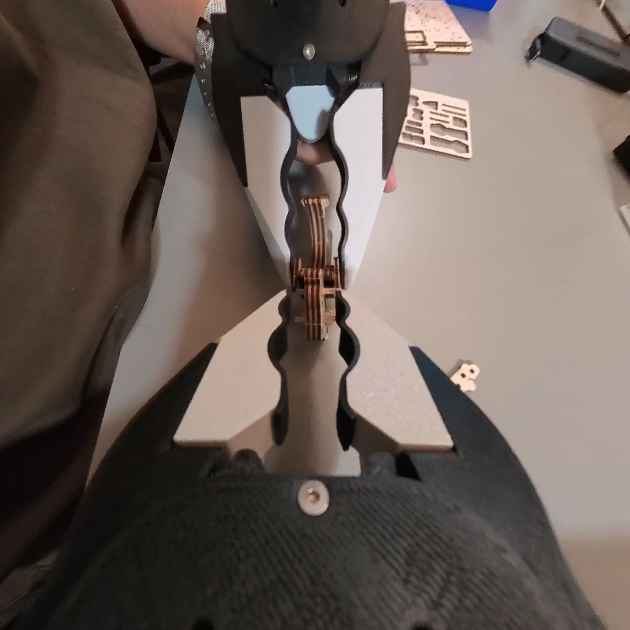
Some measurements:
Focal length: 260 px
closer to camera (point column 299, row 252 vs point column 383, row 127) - Point column 383, row 127.
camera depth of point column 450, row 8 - 37.0 cm.
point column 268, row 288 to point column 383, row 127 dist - 12.0 cm.
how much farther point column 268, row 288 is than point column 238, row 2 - 8.1 cm.
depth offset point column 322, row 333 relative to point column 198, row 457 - 9.2 cm.
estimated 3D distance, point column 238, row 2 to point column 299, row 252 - 13.2 cm.
